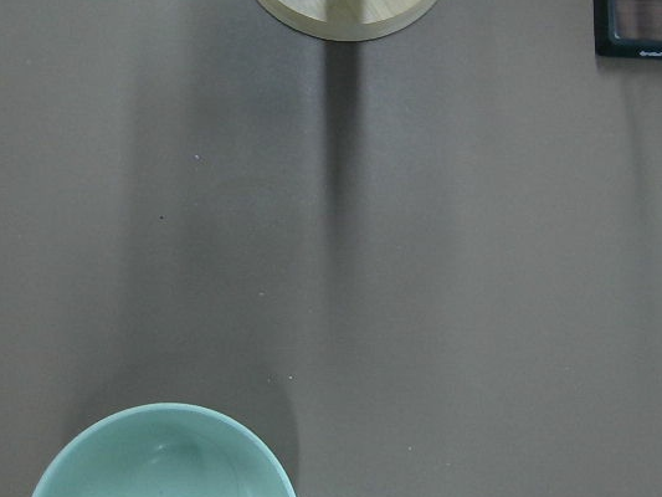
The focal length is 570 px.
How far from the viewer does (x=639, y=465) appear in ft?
1.131

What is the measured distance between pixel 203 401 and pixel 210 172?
141 mm

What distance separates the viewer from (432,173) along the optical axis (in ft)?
1.214

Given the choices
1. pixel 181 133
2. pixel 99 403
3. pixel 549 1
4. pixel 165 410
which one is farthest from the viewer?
pixel 549 1

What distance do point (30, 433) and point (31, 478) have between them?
26 millimetres

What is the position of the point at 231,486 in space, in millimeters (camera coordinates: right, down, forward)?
(-57, 138, 330)

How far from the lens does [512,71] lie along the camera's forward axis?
1.261ft

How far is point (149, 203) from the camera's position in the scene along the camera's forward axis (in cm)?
35.9

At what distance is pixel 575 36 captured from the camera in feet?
1.282

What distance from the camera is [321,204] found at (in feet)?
1.193

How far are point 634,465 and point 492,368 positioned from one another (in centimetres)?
10.4

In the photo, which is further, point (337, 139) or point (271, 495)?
point (337, 139)

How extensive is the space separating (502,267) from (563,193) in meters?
0.065

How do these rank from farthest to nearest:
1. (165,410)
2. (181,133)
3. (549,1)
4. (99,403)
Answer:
1. (549,1)
2. (181,133)
3. (99,403)
4. (165,410)

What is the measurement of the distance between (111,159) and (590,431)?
34.1cm

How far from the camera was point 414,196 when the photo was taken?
14.45 inches

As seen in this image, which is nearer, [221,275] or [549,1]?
[221,275]

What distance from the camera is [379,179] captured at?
0.368m

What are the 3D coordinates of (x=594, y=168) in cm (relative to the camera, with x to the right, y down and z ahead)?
(17.2, -5.2, 37.5)

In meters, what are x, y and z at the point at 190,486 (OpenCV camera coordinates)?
(-0.081, 0.138, 0.330)

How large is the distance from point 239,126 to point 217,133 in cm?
1.4

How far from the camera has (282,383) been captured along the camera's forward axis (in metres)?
0.344

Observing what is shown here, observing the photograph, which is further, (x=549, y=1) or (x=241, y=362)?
(x=549, y=1)
